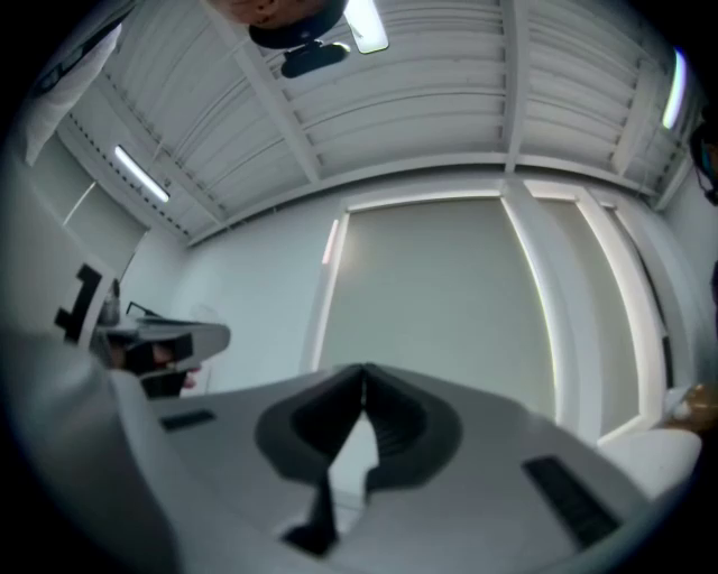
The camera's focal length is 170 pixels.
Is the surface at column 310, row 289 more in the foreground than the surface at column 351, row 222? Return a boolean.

true

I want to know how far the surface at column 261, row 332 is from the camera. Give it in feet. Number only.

3.6

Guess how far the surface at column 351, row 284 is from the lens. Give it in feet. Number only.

4.2

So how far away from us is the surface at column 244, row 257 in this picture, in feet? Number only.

5.5

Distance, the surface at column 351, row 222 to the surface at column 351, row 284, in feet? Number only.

2.3

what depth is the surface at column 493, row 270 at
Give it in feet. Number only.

3.2

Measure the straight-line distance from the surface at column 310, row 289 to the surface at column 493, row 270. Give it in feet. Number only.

4.2

